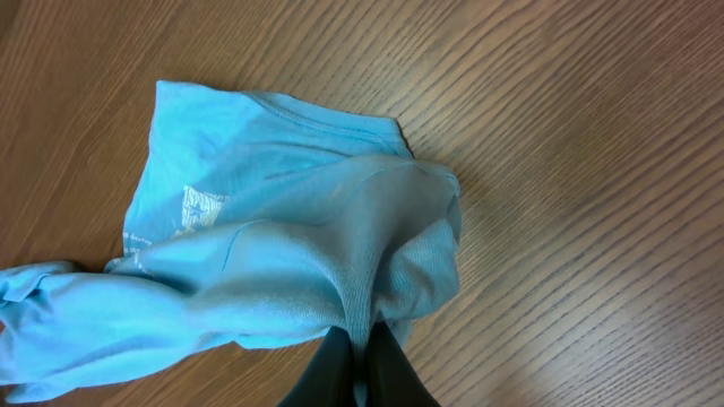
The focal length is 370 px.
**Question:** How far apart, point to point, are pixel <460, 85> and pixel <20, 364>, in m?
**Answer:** 0.570 meters.

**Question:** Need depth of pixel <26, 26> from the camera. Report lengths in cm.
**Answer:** 40.1 centimeters.

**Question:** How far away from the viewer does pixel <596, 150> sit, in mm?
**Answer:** 263 millimeters.

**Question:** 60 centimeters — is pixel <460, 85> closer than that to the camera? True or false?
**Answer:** True.

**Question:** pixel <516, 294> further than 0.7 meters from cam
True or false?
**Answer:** False.

